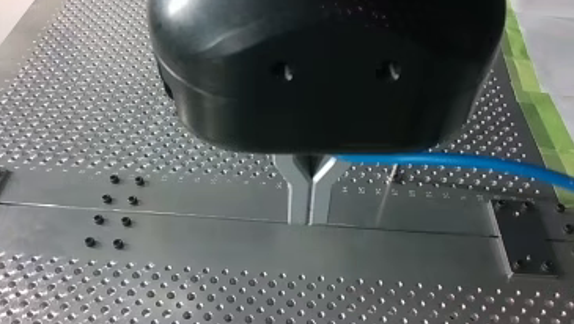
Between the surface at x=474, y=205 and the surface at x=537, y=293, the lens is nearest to the surface at x=537, y=293.
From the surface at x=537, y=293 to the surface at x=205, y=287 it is 33.8 cm.
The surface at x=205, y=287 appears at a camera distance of 47.9 cm.
